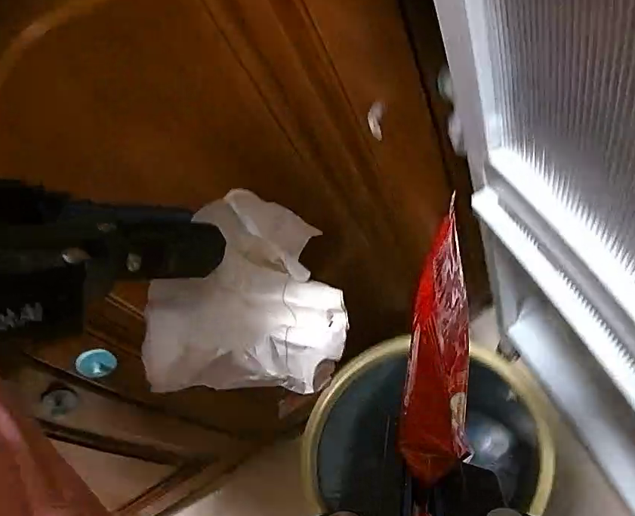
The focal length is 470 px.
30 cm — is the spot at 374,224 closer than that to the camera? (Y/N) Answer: N
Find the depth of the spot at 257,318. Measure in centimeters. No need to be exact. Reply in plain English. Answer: The spot at 257,318 sits about 15 cm away.
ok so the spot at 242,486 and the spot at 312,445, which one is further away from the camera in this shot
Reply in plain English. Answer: The spot at 242,486 is deeper.
